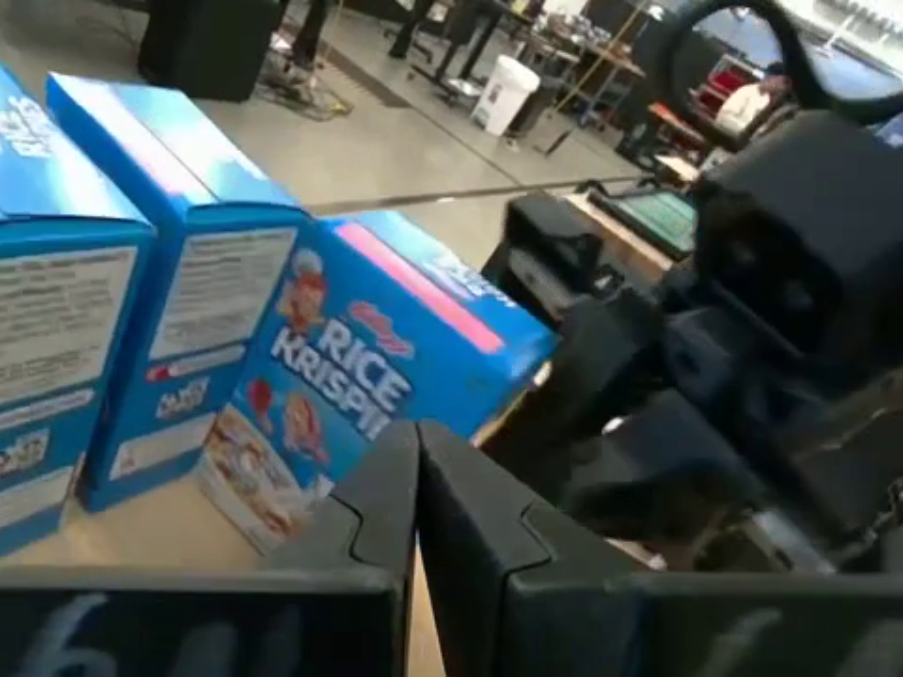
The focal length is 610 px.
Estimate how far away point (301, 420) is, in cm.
19.4
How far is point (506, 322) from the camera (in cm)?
17.0
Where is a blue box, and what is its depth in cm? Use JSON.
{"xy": [224, 215], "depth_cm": 15.1}
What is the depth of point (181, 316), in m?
0.162
